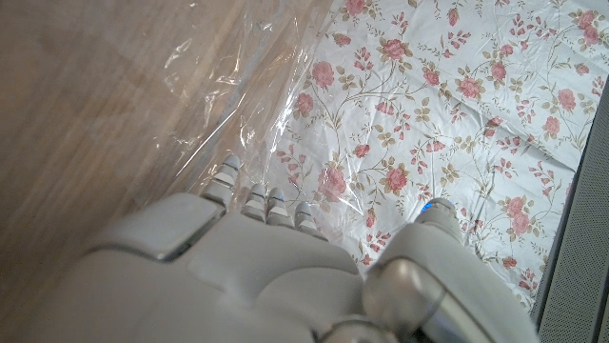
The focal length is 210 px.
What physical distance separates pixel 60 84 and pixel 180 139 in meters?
0.098

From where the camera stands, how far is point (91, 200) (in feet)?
0.431

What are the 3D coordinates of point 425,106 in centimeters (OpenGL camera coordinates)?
(33.8, 19.2, -60.5)

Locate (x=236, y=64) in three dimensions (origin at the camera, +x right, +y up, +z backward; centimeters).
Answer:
(-7.7, 11.4, -22.7)

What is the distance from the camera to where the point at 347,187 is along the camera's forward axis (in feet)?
1.882

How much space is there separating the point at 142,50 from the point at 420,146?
2.096 feet

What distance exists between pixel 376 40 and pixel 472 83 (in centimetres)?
30.6

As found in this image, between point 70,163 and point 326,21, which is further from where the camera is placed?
point 326,21

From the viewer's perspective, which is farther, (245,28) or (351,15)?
(351,15)

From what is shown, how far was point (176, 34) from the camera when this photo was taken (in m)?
0.138

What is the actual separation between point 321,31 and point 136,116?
22.23 inches

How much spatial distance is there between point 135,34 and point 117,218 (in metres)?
0.120

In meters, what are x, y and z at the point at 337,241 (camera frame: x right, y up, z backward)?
(0.077, -0.151, -0.553)

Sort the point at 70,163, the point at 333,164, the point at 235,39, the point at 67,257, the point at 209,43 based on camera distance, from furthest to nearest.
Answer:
the point at 333,164, the point at 235,39, the point at 209,43, the point at 67,257, the point at 70,163

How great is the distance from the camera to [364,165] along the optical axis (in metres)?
0.588

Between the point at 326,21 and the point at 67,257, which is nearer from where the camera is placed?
the point at 67,257

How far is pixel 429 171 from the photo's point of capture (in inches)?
23.53

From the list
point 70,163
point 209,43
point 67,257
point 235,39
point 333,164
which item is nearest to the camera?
point 70,163

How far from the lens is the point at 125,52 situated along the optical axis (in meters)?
0.113

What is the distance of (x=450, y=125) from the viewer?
61.3cm

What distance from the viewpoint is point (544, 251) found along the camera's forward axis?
0.616m

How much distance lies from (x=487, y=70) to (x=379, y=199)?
0.485m

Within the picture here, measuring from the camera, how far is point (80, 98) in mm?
102
